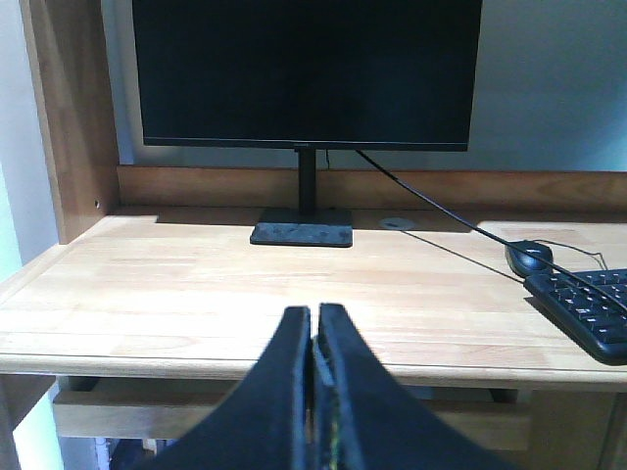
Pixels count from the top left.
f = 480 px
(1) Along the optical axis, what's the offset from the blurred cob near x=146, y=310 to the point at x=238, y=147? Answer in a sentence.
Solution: I can't answer that: there isn't a blurred cob in the photo.
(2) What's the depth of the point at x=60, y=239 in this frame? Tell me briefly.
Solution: Maybe 797 mm.
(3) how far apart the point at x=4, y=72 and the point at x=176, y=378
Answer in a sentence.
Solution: The distance is about 528 mm.
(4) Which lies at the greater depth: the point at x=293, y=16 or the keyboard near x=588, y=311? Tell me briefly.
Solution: The point at x=293, y=16.
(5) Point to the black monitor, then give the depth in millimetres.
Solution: x=306, y=73, 769 mm
